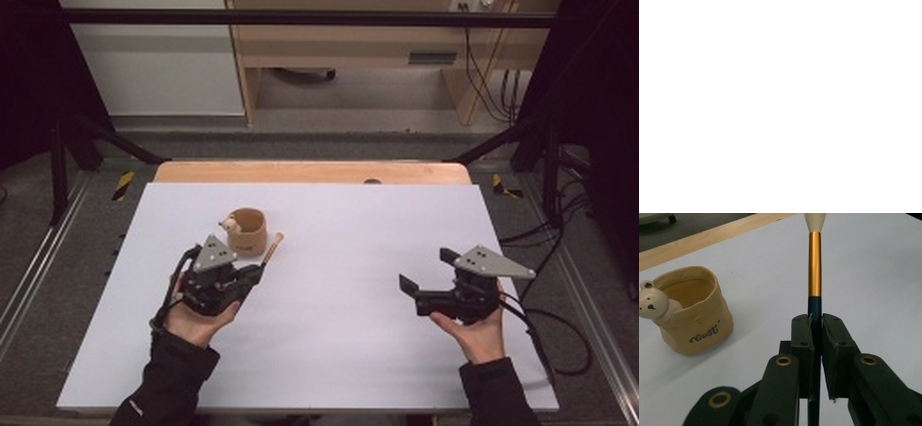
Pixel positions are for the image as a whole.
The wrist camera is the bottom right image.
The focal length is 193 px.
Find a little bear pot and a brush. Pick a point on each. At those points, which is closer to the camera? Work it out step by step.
Little bear pot: pixel (690, 312), depth ~ 19.1 cm
Brush: pixel (813, 266), depth ~ 9.0 cm
Compare the depths: 9.0 < 19.1
Closer to the camera: brush
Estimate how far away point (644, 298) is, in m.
0.161
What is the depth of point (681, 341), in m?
0.212
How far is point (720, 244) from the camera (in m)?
0.377
